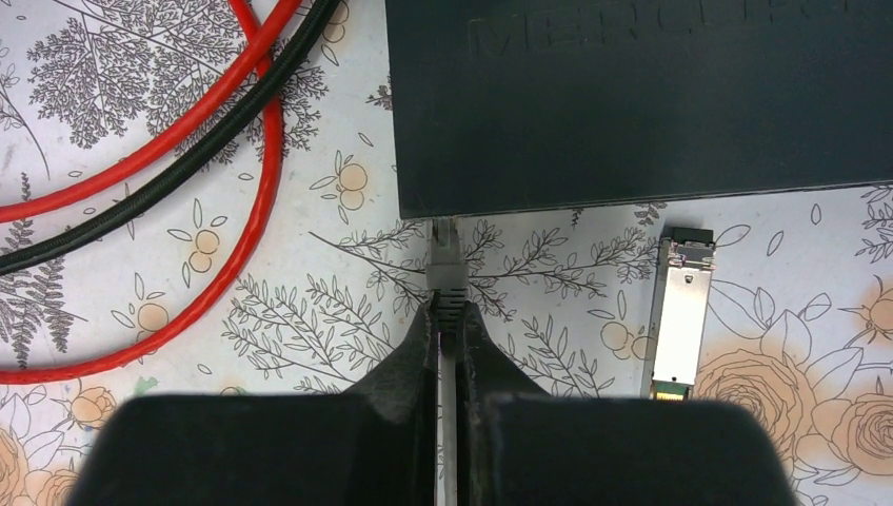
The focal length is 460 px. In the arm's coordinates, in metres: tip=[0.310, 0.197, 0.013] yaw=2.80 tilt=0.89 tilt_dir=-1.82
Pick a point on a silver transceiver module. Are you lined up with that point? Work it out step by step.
Silver transceiver module: pixel (687, 257)
Spot straight below the gripper: (451, 311)
Gap right in the picture ≈ 0.074 m
Gap up in the picture ≈ 0.018 m
Picture right, in the arm's axes = (cos(yaw), sin(yaw)) = (cos(2.80), sin(2.80)) = (-0.942, 0.335)
Picture up, in the arm's axes = (-sin(yaw), cos(yaw)) = (-0.335, -0.942)
Move = gap right × picture right + gap up × picture up = 0.074 × (-0.942, 0.335) + 0.018 × (-0.335, -0.942) = (-0.076, 0.008) m
Goal = tip + move = (0.310, 0.197) + (-0.076, 0.008) = (0.234, 0.205) m
Length of the move = √((-0.076)² + 0.008²) = 0.076 m
Lined up (within 0.02 m)? 0.076 ≥ 0.02, so no
